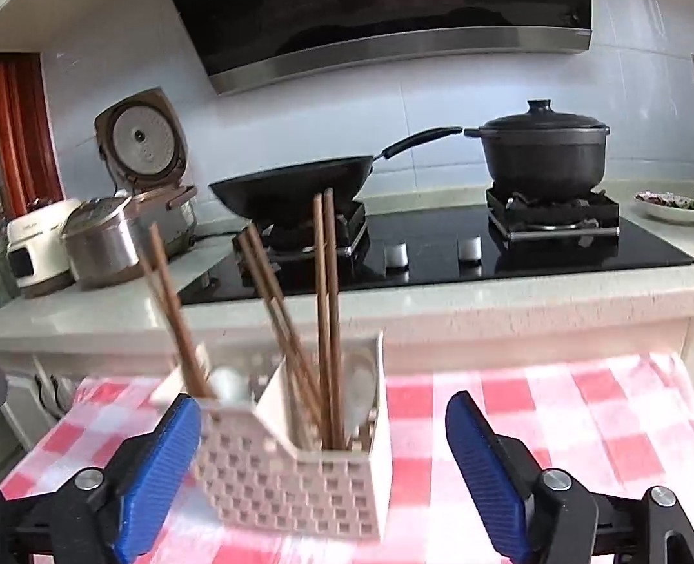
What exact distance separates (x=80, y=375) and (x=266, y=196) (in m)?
0.475

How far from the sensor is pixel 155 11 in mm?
862

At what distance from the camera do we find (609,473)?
0.266 metres

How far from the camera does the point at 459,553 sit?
0.239 metres

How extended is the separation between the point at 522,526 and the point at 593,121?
662 mm

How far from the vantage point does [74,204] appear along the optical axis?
0.904 metres

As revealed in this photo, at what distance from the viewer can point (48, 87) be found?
3.259 ft

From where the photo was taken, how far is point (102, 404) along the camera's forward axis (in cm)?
49.7

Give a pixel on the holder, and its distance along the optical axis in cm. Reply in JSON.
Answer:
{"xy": [301, 473], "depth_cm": 23.8}

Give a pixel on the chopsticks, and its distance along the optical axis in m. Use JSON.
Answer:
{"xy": [334, 317], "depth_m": 0.264}

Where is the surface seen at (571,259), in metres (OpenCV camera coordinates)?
(0.312, -0.033, 0.490)

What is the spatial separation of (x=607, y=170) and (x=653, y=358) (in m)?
0.675

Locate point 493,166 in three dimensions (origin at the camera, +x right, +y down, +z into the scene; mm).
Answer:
(256, -201, 642)

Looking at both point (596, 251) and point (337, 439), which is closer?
point (337, 439)

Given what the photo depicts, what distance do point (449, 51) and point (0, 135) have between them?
141.8 centimetres

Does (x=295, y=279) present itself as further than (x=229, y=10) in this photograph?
No

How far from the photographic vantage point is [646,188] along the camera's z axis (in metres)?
0.808

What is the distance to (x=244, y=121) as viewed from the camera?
0.968 metres

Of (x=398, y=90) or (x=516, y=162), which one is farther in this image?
(x=398, y=90)
